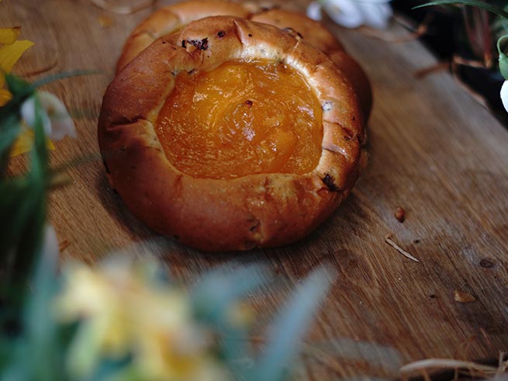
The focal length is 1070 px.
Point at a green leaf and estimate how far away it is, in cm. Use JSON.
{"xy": [474, 5], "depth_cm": 41.8}
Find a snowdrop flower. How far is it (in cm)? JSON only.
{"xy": [357, 5], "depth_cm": 57.1}
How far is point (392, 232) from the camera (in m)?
0.46
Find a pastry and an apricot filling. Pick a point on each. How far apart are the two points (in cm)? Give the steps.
Pastry: pixel (231, 135), depth ≈ 44.5 cm
Apricot filling: pixel (242, 122), depth ≈ 44.8 cm
Offset in the image plane ≈ 0.7 cm
Depth offset = 44.8 − 44.5 = 0.3 cm
Total distance = √(offset in the image plane² + depth offset²) = √(0.7² + 0.3²) = 0.8 cm
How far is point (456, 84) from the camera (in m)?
0.55
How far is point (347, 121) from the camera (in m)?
0.46
